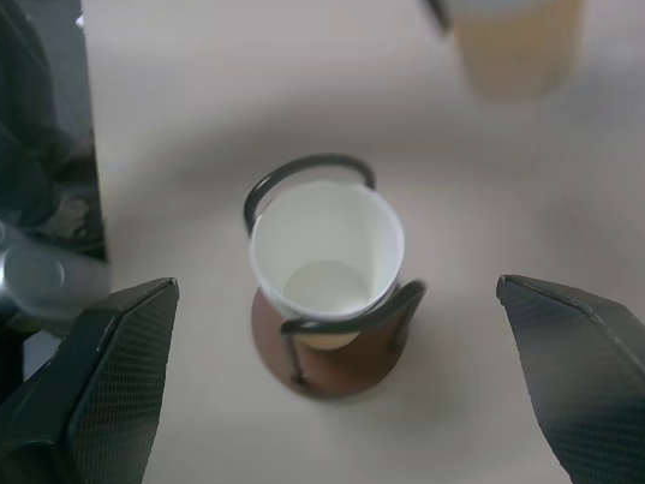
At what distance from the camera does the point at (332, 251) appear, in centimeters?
30.0

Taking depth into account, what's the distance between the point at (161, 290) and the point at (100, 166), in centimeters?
33.7

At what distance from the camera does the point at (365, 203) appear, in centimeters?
25.2

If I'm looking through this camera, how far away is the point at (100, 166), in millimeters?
383

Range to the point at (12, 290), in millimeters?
422

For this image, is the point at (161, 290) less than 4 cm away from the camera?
no

